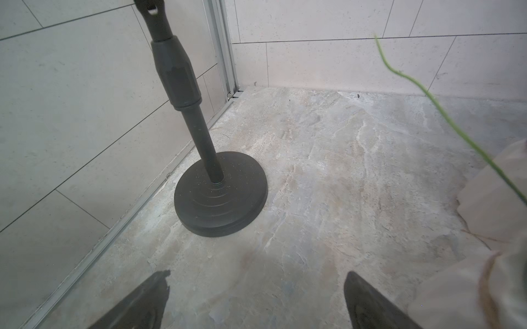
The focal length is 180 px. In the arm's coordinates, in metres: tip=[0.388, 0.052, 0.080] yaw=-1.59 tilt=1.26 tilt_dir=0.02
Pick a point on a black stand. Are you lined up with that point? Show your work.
Black stand: pixel (220, 195)
Going straight down, the gripper lands at: (268, 306)
Gap right in the picture ≈ -0.050 m
Gap up in the picture ≈ 0.096 m
Picture right, in the arm's axes = (cos(yaw), sin(yaw)) = (cos(-1.59), sin(-1.59)) = (-0.019, -1.000)
Picture up, in the arm's axes = (-sin(yaw), cos(yaw)) = (1.000, -0.019)
Move = gap right × picture right + gap up × picture up = -0.050 × (-0.019, -1.000) + 0.096 × (1.000, -0.019) = (0.097, 0.048) m
Goal = tip + move = (0.388, 0.052) + (0.097, 0.048) = (0.485, 0.100) m
Distance to move = √(0.097² + 0.048²) = 0.108 m
Lined up (within 0.02 m)? 0.108 ≥ 0.02, so no
